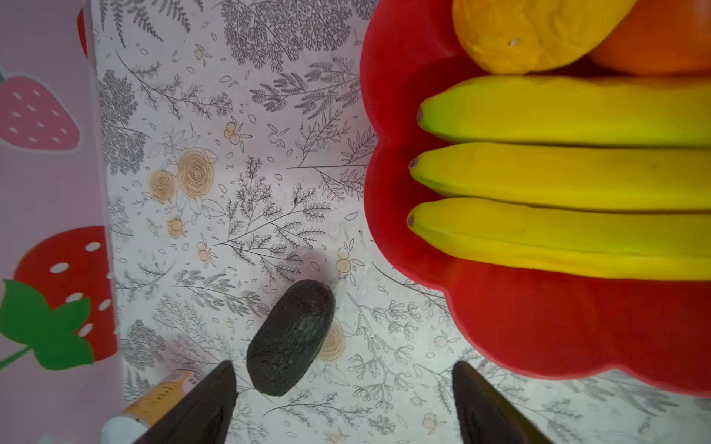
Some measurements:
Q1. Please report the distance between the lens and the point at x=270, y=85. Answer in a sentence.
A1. As far as I can tell, the point at x=270, y=85 is 20 cm from the camera.

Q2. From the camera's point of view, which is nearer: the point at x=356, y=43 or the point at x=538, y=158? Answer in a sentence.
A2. Between the point at x=356, y=43 and the point at x=538, y=158, the one more in the foreground is the point at x=538, y=158.

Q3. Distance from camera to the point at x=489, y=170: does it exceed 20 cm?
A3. No.

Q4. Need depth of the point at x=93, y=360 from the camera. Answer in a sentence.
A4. The image puts the point at x=93, y=360 at a depth of 30 cm.

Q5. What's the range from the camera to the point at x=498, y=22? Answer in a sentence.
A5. The camera is separated from the point at x=498, y=22 by 11 cm.

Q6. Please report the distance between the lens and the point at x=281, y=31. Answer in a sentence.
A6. The point at x=281, y=31 appears at a camera distance of 19 cm.

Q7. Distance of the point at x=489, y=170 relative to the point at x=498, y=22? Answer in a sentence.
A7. The actual distance between the point at x=498, y=22 and the point at x=489, y=170 is close to 6 cm.

